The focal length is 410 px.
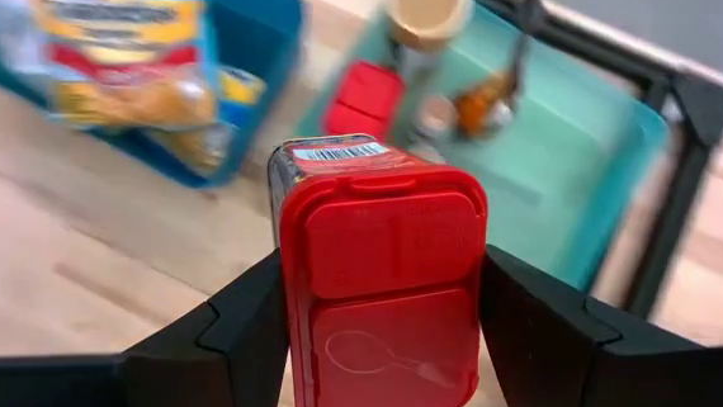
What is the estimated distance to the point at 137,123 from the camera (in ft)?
1.055

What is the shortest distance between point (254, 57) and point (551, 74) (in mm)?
286

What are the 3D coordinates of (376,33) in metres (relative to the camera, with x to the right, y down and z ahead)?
(0.012, -0.138, 0.334)

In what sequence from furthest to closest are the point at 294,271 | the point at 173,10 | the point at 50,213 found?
the point at 50,213, the point at 173,10, the point at 294,271

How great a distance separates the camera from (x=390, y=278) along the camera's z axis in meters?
0.092

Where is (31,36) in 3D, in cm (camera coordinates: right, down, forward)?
(-25.9, -13.1, 31.2)

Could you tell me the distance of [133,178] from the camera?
0.389 m

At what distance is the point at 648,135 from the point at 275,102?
0.328 m

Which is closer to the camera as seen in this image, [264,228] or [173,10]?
[173,10]

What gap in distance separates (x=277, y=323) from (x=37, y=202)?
424 millimetres

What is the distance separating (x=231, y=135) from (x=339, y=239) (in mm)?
305

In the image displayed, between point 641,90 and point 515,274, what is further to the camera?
point 641,90

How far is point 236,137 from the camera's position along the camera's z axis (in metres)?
0.344

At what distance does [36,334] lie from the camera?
0.373 metres

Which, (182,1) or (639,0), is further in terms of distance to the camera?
(639,0)

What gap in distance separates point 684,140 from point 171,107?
0.461m

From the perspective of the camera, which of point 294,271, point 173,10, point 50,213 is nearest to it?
point 294,271

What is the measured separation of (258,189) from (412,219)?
0.320 metres

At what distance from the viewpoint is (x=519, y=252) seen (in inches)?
15.16

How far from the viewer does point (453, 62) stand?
0.406 meters

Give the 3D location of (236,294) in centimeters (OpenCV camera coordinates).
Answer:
(-2.4, 1.7, 7.7)

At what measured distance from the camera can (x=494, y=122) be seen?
0.337 meters

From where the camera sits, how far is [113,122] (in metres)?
0.316
